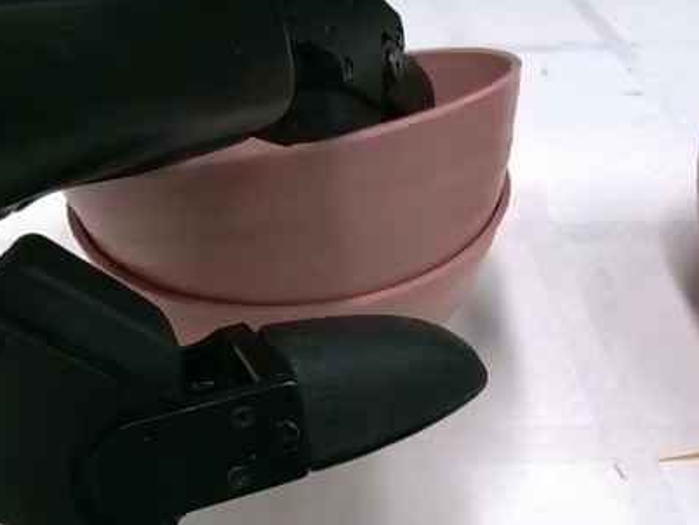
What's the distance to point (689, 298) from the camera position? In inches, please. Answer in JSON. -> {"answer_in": 9.4}
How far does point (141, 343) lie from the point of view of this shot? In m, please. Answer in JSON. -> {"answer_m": 0.094}
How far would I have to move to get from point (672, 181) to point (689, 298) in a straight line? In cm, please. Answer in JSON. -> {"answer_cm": 7.9}
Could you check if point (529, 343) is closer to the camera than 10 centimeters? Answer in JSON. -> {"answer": false}
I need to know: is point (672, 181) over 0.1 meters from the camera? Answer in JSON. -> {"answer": true}
